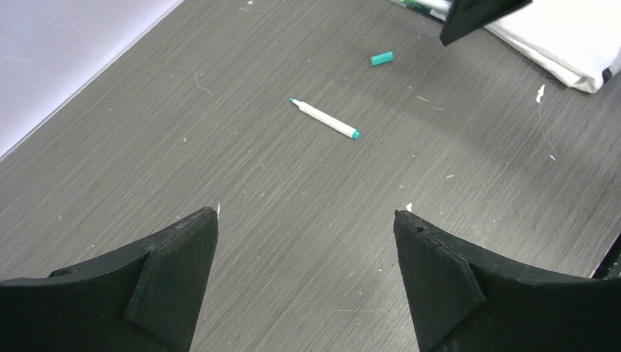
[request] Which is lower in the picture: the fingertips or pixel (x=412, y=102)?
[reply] The fingertips.
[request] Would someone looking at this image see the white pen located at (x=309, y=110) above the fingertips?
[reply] Yes.
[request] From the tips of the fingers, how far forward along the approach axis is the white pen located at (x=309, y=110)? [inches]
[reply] 10.6in.
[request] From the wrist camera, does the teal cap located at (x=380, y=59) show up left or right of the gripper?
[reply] Right.
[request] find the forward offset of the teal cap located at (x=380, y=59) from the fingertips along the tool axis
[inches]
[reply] 13.1in.
